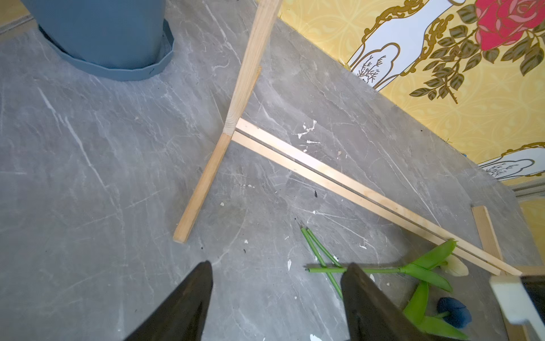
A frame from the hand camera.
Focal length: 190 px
[request] Check whether the distance from the camera to point (181, 139) is below 18 cm. Yes or no?
[reply] no
[request] Figure out whether point (241, 78) or point (345, 146) is nearer the camera. Answer in a sentence.
[reply] The nearer to the camera, of point (345, 146) and point (241, 78), is point (241, 78).
[request] what depth is point (85, 44) at
(in centimetres) Roughly is fine. Answer in a sentence.
[reply] Looking through the camera, point (85, 44) is about 19 cm away.
[request] Is the separation between point (224, 63) and the camera under 60 cm? Yes or no?
[reply] yes
[request] How far from the camera would you say point (297, 233) is, in centimetres? Roughly is fine. Answer in a sentence.
[reply] By my estimate, point (297, 233) is 25 cm from the camera.
[request] Need depth of point (150, 183) from the camera. (in centimetres) Roughly is fine. Answer in a sentence.
[reply] The z-distance from the camera to point (150, 183) is 20 cm.
[request] dist point (181, 139) to point (150, 183), in centimetres? Roughly is fine. Answer in a sentence.
[reply] The distance separating point (181, 139) and point (150, 183) is roughly 6 cm.
